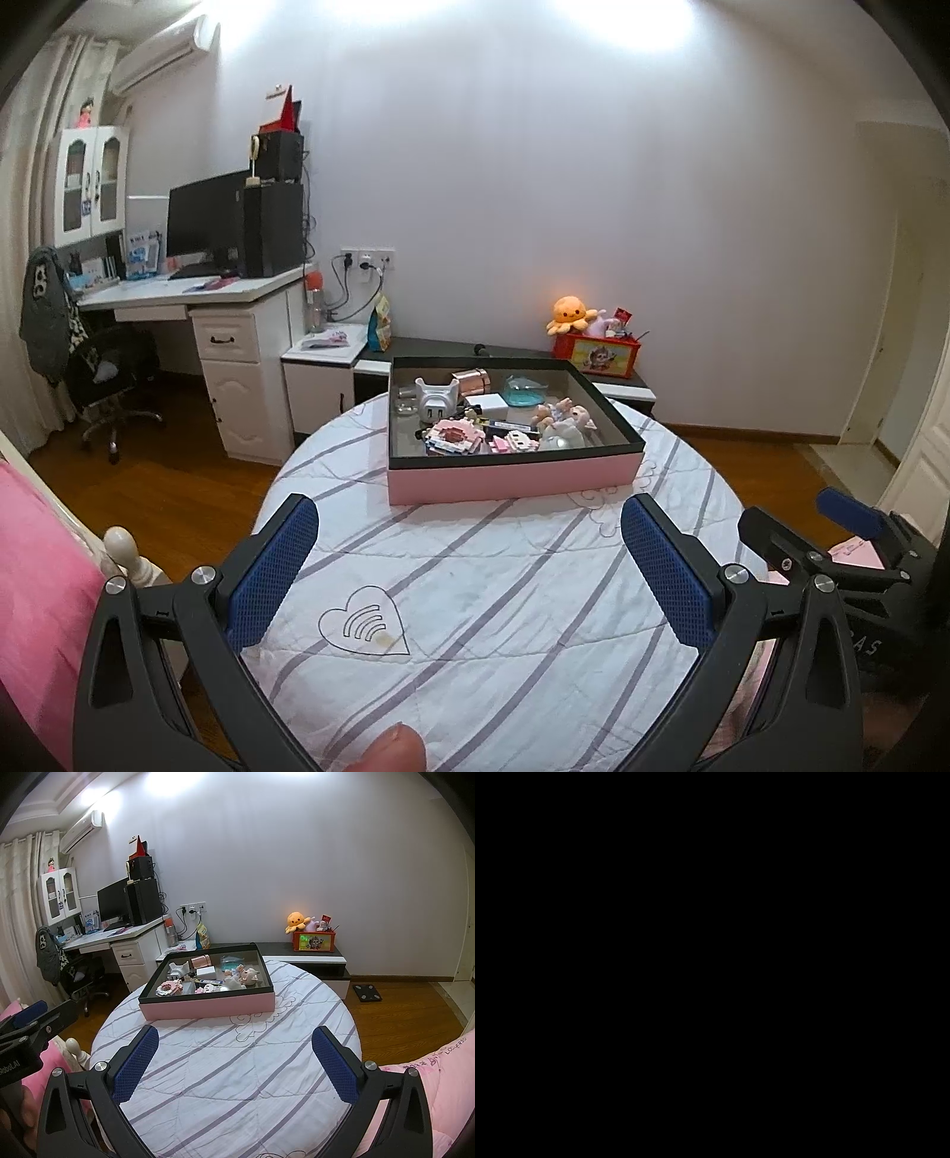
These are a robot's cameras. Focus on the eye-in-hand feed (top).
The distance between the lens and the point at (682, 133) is 112.6 cm.
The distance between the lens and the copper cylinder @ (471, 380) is 51.0 cm.
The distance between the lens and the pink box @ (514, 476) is 35.4 cm.
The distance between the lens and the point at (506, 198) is 135.0 cm.
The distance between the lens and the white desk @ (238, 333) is 107.1 cm.
